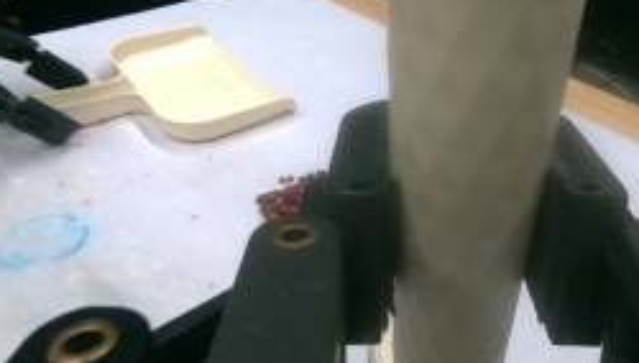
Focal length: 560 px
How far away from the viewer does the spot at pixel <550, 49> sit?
6.3 centimeters

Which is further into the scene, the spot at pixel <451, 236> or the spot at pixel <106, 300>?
the spot at pixel <106, 300>

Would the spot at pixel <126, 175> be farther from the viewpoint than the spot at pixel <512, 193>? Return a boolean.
true

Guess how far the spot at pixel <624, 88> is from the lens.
175.0 centimeters

